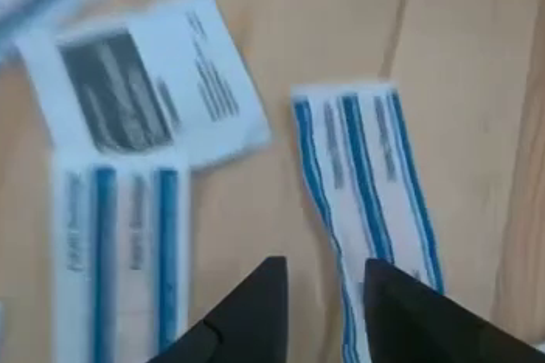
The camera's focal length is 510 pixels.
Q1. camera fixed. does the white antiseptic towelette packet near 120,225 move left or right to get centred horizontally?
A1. right

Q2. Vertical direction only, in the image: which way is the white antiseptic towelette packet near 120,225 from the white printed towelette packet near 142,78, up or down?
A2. down

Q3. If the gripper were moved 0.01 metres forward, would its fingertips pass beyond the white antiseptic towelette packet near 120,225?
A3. no

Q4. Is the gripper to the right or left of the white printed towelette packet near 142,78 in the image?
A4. right

